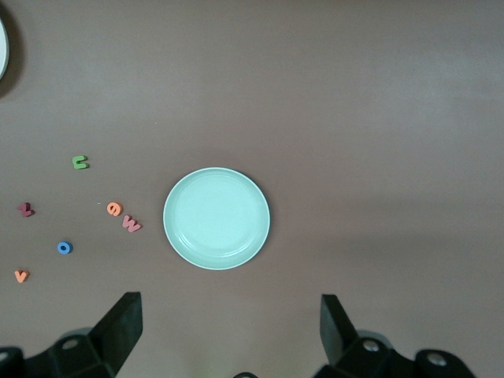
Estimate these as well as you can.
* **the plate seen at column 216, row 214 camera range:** 23.0 in
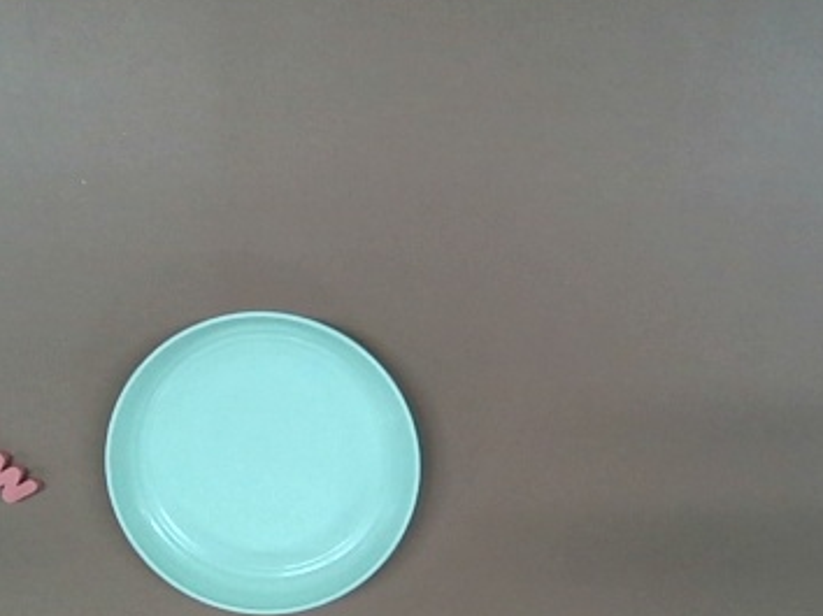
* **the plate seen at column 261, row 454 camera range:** 23.1 in
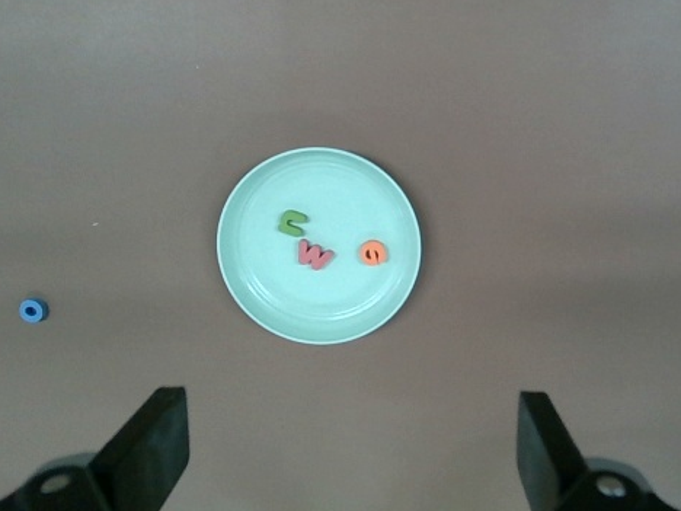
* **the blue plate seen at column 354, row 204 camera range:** 22.0 in
